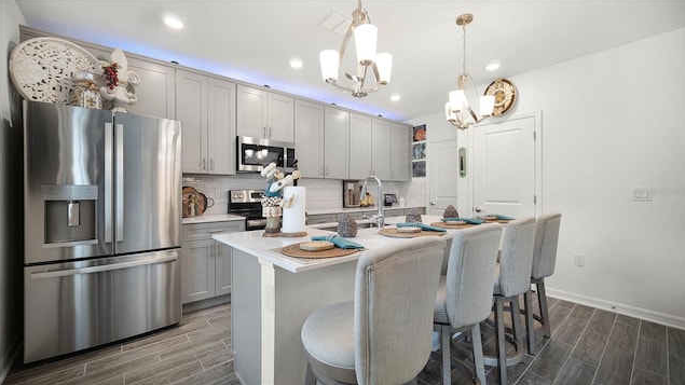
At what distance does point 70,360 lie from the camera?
204 cm

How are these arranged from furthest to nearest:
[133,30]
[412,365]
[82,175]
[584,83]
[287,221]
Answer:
[584,83] → [133,30] → [82,175] → [287,221] → [412,365]

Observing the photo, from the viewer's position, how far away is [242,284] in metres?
1.66

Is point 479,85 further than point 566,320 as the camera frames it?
Yes

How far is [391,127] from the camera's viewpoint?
16.8 ft

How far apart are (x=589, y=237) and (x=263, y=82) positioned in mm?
4224

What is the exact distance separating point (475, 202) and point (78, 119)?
431 cm

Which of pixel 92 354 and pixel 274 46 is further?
pixel 274 46

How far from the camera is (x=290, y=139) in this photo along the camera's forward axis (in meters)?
3.78

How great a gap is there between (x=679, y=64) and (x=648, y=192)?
1.17 metres

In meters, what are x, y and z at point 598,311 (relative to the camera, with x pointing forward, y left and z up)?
(2.84, -2.60, -1.21)

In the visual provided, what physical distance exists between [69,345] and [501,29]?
4.27 m

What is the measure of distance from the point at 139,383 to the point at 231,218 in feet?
5.23

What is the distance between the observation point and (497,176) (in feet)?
12.1

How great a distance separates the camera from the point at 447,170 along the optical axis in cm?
489

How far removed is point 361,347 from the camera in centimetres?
91

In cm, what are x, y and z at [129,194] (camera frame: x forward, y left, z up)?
(226, 171, -2)

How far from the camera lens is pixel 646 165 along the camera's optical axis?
2.67 m

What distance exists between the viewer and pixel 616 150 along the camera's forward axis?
2827mm

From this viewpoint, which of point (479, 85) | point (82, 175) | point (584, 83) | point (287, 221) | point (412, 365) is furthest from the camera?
point (479, 85)

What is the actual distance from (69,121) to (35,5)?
3.13 feet

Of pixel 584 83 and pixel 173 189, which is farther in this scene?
pixel 584 83

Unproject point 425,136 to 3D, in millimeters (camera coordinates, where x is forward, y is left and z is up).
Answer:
(5279, -1571, 1063)
